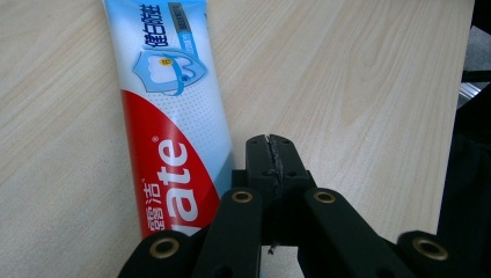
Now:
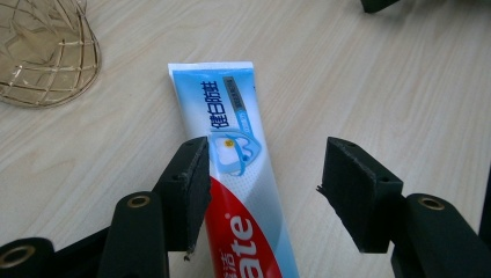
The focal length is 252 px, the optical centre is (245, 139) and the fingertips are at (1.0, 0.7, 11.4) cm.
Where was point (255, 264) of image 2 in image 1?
[187, 195]
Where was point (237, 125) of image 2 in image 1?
[179, 45]
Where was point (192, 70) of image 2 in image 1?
out of view
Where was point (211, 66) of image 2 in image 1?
out of view
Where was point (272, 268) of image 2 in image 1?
[210, 198]
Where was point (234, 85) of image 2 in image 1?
[181, 10]
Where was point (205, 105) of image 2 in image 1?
[141, 25]
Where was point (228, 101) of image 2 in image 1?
[171, 23]
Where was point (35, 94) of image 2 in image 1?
out of view
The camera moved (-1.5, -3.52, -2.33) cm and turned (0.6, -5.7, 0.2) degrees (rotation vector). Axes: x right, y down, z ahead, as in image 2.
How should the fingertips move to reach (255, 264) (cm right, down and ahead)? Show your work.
In image 1: (187, 195)
Lens distortion: small
Corrected for the turn = (187, 195) rotated by (-0.6, 5.7, -0.2) degrees = (213, 197)
Shift in y = 197 - 264 = -67 px
Pixels from centre = 197 - 139 = 58 px
Depth = (focal length · move down - pixels from centre · move ahead) / shift = (252 · (-3.52) - 58 · (-2.33)) / (-67) = (-887.04 - (-135.14)) / (-67) = -751.9 / (-67) = 11.2 cm
Right of the camera = (x - centre x) · depth / focal length = (255 - 245) · 11.2 / 252 = 0.4 cm
Down from the camera = (y - centre y) · depth / focal length = (264 - 139) · 11.2 / 252 = 5.6 cm
From the fingertips = (right, down, depth) - fingertips = (0.4, 5.6, 11.2) - (1.0, 0.7, 11.4) = (-0.6, 4.9, -0.2) cm
Is that point where the fingertips would close? no
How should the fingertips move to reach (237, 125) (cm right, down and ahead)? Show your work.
In image 1: (179, 45)
Lens distortion: small
Corrected for the turn = (179, 45) rotated by (-0.6, 5.7, -0.2) degrees = (205, 50)
Shift in y = 50 - 125 = -75 px
Pixels from centre = 50 - 139 = -89 px
Depth = (focal length · move down - pixels from centre · move ahead) / shift = (252 · (-3.52) - (-89) · (-2.33)) / (-75) = (-887.04 - 207.37) / (-75) = -1094.41 / (-75) = 14.6 cm
Right of the camera = (x - centre x) · depth / focal length = (237 - 245) · 14.6 / 252 = -0.5 cm
Down from the camera = (y - centre y) · depth / focal length = (125 - 139) · 14.6 / 252 = -0.8 cm
From the fingertips = (right, down, depth) - fingertips = (-0.5, -0.8, 14.6) - (1.0, 0.7, 11.4) = (-1.5, -1.5, 3.2) cm
Is that point where the fingertips would close? no
